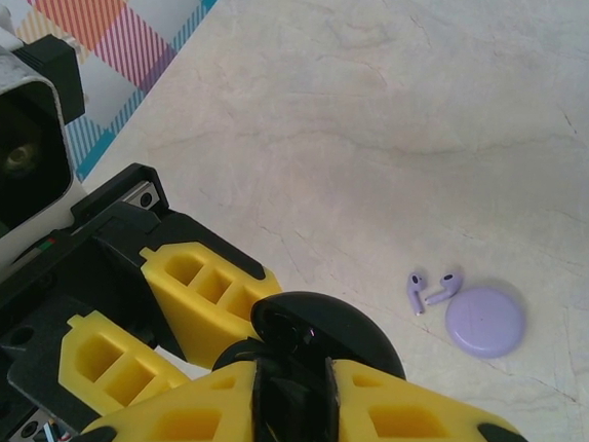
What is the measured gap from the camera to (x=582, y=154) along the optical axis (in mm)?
299

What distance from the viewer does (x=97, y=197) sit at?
14.1 cm

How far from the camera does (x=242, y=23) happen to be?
56.1cm

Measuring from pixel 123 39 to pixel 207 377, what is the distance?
663 mm

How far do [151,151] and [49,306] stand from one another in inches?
19.00

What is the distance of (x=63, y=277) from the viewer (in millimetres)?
120

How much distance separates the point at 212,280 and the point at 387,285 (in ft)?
0.769

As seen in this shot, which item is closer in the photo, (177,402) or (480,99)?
(177,402)

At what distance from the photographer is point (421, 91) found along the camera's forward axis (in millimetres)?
384

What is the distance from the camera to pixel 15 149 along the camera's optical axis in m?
0.090

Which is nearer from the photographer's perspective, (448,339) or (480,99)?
(448,339)

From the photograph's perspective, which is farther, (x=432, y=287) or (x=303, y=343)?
(x=432, y=287)

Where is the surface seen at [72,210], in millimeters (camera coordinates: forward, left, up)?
(137, 77, 4)

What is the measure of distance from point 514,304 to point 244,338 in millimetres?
227

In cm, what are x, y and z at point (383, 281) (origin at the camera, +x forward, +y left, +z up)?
(33.8, -7.4, -5.0)

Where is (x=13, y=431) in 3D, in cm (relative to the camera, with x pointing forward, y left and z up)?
(12.5, 9.0, -6.8)

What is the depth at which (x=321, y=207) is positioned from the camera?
393 millimetres

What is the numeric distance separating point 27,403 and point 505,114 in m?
0.367

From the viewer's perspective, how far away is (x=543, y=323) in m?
0.273

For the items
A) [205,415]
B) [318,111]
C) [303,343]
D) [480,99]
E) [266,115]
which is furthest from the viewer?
[266,115]

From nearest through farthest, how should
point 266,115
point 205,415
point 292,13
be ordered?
point 205,415
point 266,115
point 292,13

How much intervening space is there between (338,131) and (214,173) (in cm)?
15.9

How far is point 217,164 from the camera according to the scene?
0.485m
